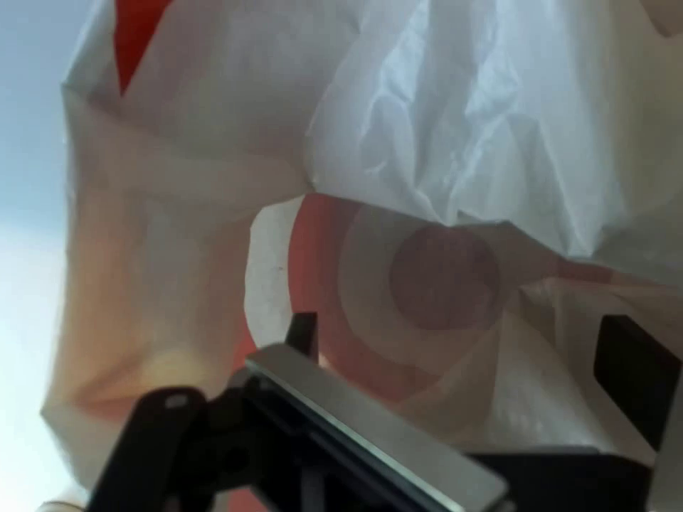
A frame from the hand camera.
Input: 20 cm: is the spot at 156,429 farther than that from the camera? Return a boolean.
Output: false
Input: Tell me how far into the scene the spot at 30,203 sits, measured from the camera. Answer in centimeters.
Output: about 23.8 cm
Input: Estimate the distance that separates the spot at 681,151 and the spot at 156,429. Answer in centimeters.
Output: about 14.0 cm
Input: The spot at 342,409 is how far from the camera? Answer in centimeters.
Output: about 9.3 cm
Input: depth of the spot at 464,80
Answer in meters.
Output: about 0.147 m
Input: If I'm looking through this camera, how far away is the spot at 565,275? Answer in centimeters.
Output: about 20.4 cm
